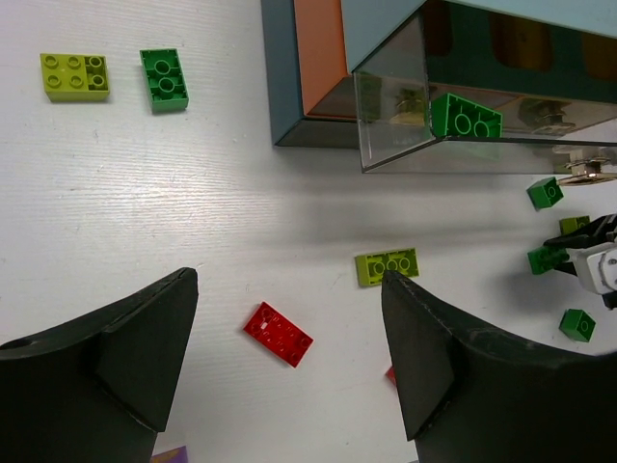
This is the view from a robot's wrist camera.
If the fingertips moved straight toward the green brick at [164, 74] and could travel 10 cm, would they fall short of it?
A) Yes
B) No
A) Yes
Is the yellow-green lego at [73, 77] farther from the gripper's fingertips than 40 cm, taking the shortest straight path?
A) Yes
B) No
B) No
